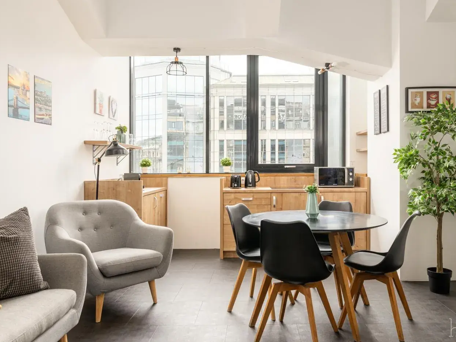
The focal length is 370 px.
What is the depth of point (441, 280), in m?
3.301
